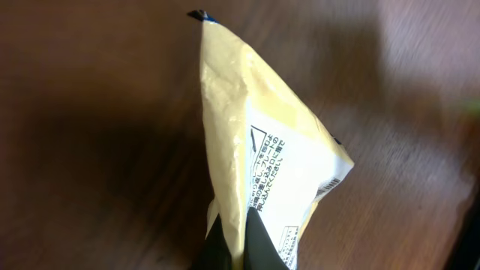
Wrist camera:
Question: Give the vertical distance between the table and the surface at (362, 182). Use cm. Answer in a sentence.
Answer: The surface at (362, 182) is 0.0cm above the table.

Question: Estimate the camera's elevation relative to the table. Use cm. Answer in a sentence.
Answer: The camera is 17.8cm above the table.

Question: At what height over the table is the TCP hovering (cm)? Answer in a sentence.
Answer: The fingertips are 9.2cm off the table.

